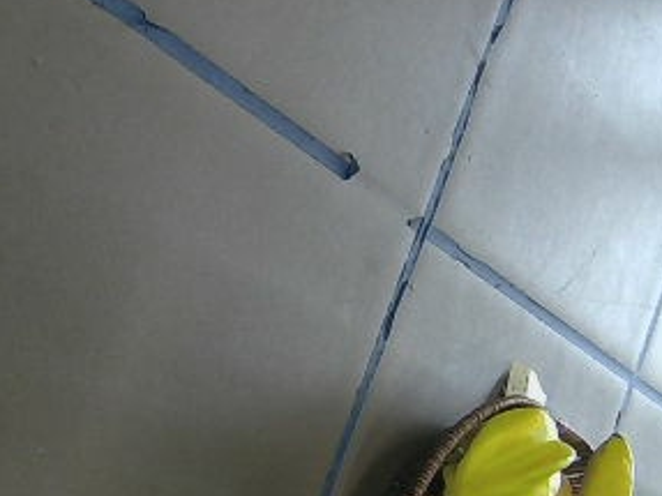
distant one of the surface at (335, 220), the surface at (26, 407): The surface at (335, 220)
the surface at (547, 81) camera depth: 77.6 cm
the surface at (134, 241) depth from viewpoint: 49.8 cm
